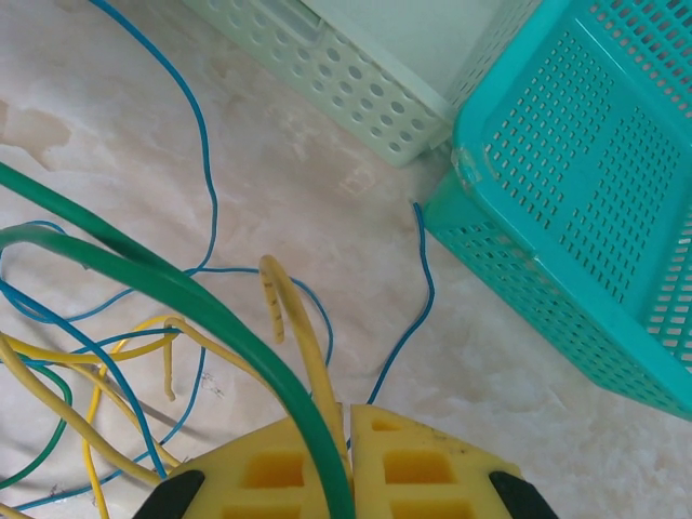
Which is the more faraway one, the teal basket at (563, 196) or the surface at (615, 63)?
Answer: surface at (615, 63)
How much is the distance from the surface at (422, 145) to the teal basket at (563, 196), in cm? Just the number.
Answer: 15.9
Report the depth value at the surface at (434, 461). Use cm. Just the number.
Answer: 7.1
